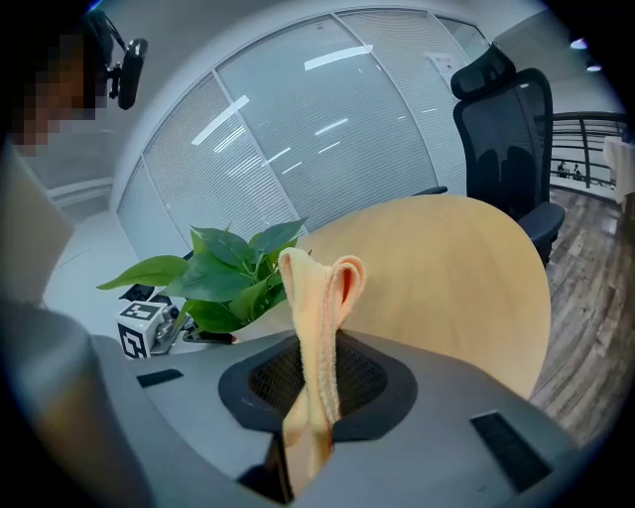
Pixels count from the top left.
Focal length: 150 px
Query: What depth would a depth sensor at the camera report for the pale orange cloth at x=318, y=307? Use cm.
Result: approx. 8.5 centimeters
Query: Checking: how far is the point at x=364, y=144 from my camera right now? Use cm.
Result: approx. 86.1 centimeters
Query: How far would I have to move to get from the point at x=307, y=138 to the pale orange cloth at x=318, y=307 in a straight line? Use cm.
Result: approx. 112.1 centimeters
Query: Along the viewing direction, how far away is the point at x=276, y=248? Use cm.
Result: approx. 17.9 centimeters
